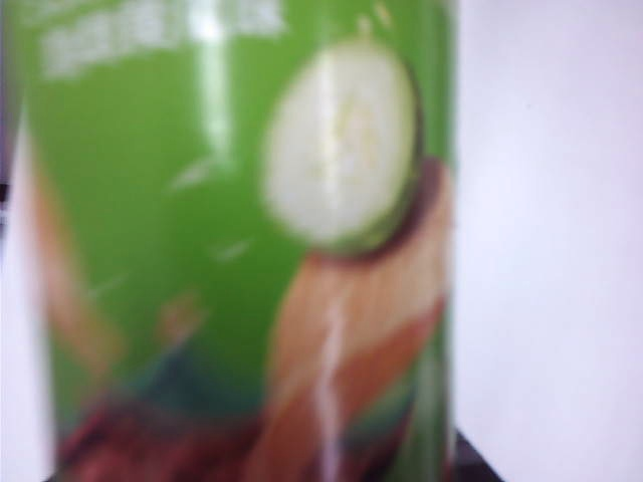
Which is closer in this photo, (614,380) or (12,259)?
(614,380)

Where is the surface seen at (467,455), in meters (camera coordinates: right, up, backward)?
(0.025, -0.039, -0.083)

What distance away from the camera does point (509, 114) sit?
26.6cm

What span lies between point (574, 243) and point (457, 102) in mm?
105

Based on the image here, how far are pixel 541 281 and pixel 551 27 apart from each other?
14.5cm

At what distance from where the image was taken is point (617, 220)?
0.839ft

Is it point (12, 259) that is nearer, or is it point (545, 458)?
point (545, 458)

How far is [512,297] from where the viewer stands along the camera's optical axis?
26.7 centimetres

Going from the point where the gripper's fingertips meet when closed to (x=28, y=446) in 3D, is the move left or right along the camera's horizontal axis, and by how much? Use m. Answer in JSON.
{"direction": "left", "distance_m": 0.210}

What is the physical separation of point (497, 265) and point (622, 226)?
6.9 centimetres

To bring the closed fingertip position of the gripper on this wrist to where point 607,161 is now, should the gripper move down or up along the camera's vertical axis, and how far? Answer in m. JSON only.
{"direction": "up", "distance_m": 0.083}

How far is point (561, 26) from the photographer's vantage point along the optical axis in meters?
0.26

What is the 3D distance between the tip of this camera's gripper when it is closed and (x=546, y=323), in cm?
21.6

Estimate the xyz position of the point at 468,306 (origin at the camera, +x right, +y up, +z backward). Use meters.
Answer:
(0.083, -0.039, -0.272)

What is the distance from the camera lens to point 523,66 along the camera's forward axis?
0.867 ft

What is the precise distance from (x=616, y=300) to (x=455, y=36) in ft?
0.58

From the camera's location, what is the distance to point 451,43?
27.0cm

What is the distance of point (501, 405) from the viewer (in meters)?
0.27

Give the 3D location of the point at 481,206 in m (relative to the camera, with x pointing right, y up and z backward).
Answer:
(0.090, 0.021, -0.270)

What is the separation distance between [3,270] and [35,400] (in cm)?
9.7

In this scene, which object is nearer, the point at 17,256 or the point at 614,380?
the point at 614,380

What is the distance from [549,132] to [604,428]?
171 millimetres

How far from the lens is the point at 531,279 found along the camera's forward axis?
26.5 centimetres

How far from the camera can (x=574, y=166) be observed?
0.852 ft

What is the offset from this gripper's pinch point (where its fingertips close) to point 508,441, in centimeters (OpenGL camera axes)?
(11.4, -7.9, -17.4)
